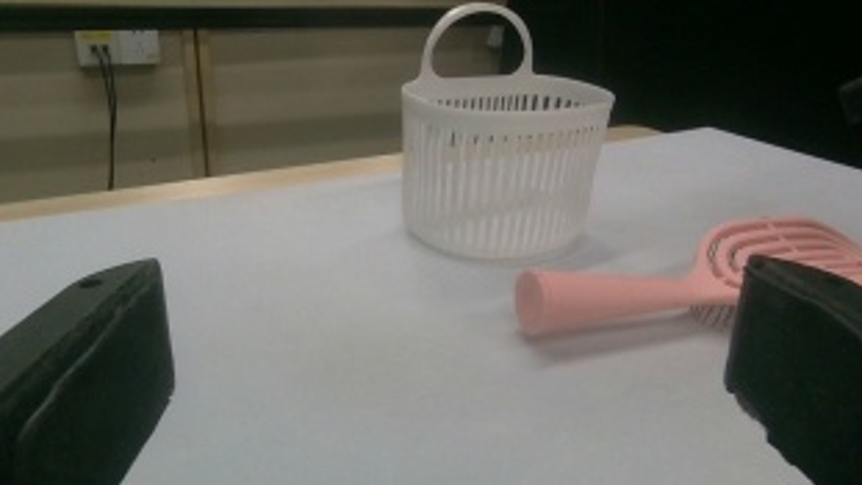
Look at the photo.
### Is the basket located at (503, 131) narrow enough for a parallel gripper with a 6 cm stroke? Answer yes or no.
No

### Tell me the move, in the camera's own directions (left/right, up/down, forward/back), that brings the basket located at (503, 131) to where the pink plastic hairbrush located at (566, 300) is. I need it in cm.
Right 2.0 cm, down 8.6 cm, back 4.9 cm

